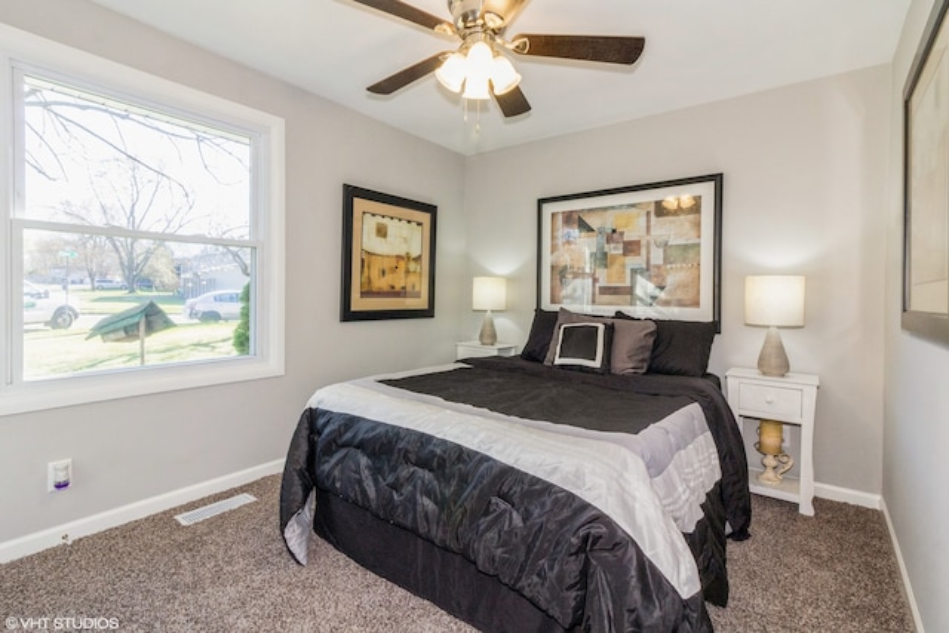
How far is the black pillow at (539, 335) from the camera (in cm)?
338.7
